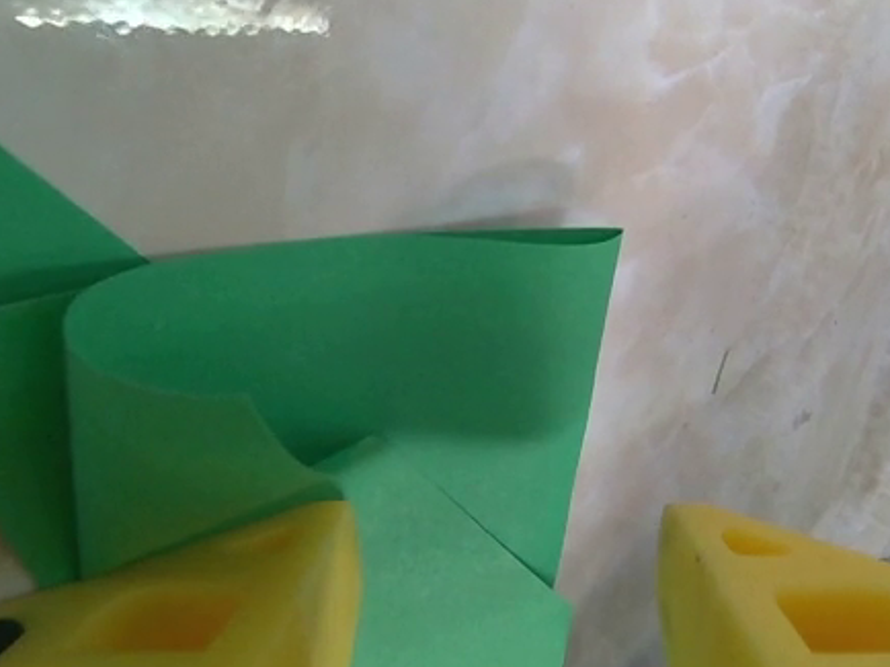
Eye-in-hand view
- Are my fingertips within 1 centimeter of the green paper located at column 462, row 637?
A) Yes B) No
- B
